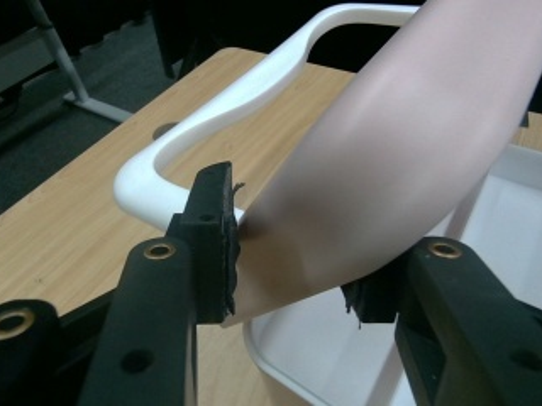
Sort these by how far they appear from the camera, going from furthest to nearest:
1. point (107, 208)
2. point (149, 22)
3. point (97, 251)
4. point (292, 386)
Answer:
point (149, 22), point (107, 208), point (97, 251), point (292, 386)

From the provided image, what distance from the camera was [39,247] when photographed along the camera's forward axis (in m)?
0.396

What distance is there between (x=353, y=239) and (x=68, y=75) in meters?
2.008

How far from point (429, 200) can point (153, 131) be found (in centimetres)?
50.7

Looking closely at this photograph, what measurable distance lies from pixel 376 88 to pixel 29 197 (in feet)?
1.643

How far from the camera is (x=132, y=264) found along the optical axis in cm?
7.1

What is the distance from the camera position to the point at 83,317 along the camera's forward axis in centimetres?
6.7

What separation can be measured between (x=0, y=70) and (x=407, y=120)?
194.1 cm

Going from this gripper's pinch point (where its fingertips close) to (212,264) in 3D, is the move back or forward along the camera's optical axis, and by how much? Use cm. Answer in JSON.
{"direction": "back", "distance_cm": 2.7}

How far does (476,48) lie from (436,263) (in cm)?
4.3

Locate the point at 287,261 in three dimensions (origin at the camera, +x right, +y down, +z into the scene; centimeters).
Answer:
(0.4, 1.4, 9.0)

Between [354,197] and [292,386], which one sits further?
[292,386]

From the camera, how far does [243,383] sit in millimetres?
288

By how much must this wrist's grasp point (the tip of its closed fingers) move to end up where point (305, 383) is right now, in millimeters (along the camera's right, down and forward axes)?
(18, 99, 84)

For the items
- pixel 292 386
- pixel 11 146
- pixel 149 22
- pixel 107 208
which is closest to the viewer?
pixel 292 386

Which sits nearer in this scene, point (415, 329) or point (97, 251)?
point (415, 329)

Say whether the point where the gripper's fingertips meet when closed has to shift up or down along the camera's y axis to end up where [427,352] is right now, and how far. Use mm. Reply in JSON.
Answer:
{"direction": "down", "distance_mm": 35}

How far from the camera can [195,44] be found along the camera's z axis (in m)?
1.552

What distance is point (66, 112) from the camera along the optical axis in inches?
70.93

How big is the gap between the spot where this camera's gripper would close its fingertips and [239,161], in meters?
0.366

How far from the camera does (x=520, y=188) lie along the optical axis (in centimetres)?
26.7

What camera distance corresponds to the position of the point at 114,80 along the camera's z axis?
1984 mm

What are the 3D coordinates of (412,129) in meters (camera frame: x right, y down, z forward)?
(0.027, -0.014, 0.071)

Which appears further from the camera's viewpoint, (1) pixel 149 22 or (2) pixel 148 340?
(1) pixel 149 22

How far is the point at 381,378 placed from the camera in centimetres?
19.2

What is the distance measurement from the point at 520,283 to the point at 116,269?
0.341m

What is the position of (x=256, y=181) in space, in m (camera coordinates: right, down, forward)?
(-0.018, -0.025, 0.442)
